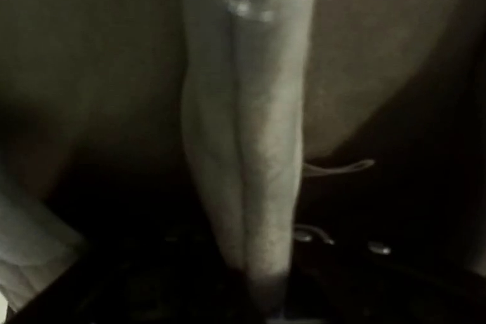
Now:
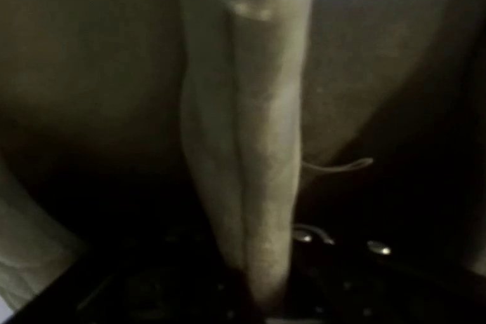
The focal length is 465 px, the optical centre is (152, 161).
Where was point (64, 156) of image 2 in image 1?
moved
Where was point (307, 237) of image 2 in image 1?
on the gripper
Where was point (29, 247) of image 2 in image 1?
moved
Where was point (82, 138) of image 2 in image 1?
moved
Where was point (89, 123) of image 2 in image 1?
moved
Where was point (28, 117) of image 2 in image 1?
moved
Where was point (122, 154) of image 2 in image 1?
moved
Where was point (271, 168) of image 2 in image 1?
moved
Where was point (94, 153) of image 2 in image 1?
moved
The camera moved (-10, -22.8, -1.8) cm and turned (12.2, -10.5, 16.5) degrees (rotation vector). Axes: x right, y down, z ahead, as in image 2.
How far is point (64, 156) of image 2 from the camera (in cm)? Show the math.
Match in image 1: it moved, so can't triangulate
Estimated depth ≈ 12.1 cm
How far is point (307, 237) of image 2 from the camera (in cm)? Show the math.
Match in image 1: it moves with the camera, so can't triangulate
Estimated depth ≈ 12.5 cm
